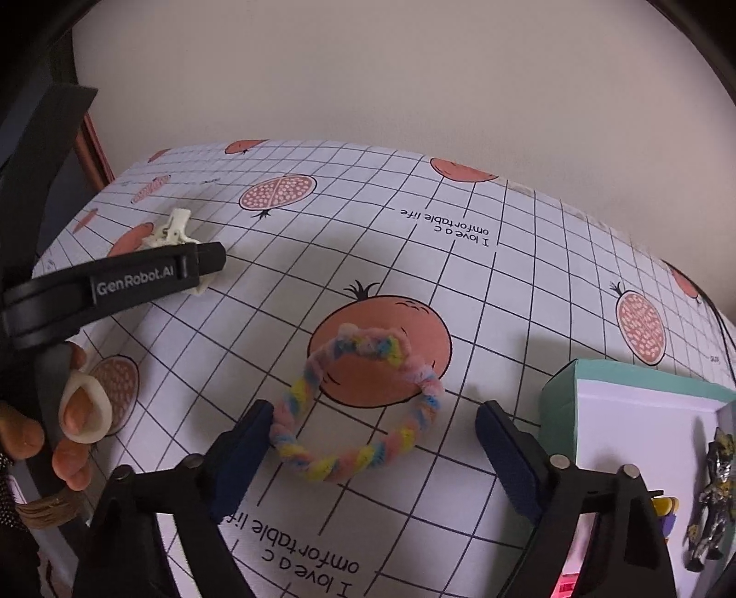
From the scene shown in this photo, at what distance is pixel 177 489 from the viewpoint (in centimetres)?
5.3

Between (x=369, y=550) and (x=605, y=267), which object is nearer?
(x=369, y=550)

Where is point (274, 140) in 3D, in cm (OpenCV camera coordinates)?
(-13.2, -24.7, 30.3)

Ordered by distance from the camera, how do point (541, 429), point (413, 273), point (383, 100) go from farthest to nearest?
point (383, 100) → point (413, 273) → point (541, 429)

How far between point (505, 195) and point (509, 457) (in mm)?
225

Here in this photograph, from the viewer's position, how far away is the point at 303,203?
0.688 feet

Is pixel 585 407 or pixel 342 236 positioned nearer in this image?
pixel 585 407

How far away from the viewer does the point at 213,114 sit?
324 millimetres

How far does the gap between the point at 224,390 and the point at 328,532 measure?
0.085 metres

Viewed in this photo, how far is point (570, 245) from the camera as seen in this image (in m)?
0.182

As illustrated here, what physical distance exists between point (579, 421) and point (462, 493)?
0.228 feet

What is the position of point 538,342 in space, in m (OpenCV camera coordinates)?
(0.091, 0.010, 0.137)

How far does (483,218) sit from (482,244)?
0.033 metres

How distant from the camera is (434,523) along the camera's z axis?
94mm

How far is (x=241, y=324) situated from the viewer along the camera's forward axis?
0.149 m

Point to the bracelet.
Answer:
(356, 410)

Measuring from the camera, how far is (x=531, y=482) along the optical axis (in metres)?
0.062

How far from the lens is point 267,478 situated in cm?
10.5
